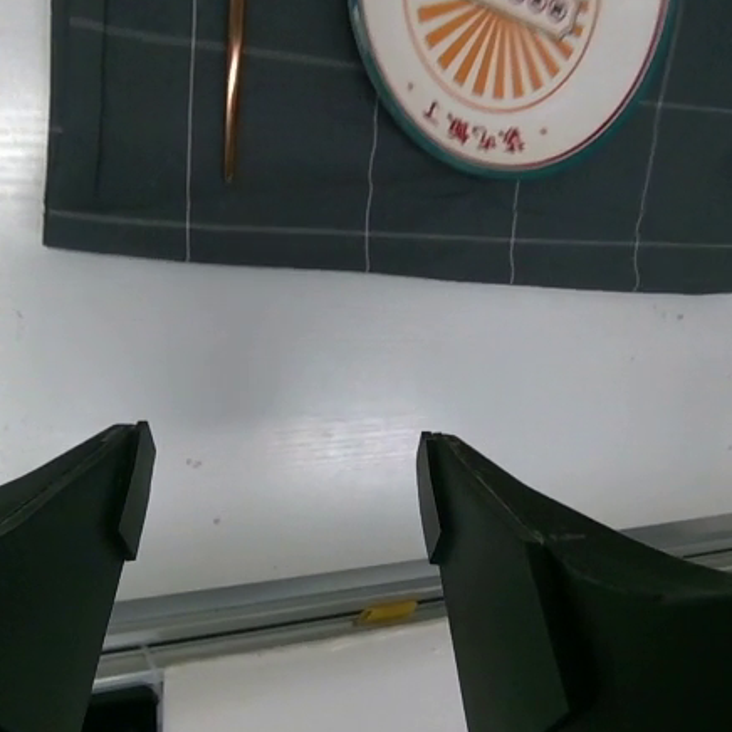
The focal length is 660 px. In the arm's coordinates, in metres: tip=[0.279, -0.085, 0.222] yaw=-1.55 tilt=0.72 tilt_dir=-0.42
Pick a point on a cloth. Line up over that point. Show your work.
Cloth: at (667, 209)
Where the gripper would land: (157, 311)
Offset right in the image ~ 0.331 m
Offset up in the image ~ 0.053 m
Image right, in the arm's axes = (cos(yaw), sin(yaw)) = (cos(-1.55), sin(-1.55)) = (0.021, -1.000)
Image up, in the arm's axes = (-sin(yaw), cos(yaw)) = (1.000, 0.021)
Move = offset right * image right + offset up * image up = 0.331 * (0.021, -1.000) + 0.053 * (1.000, 0.021) = (0.060, -0.330) m
Target = tip + move = (0.279, -0.085) + (0.060, -0.330) = (0.339, -0.415) m
Length of the move = sqrt(0.060**2 + (-0.330)**2) = 0.335 m
Lined up already (within 0.02 m)? 0.335 >= 0.02, so no
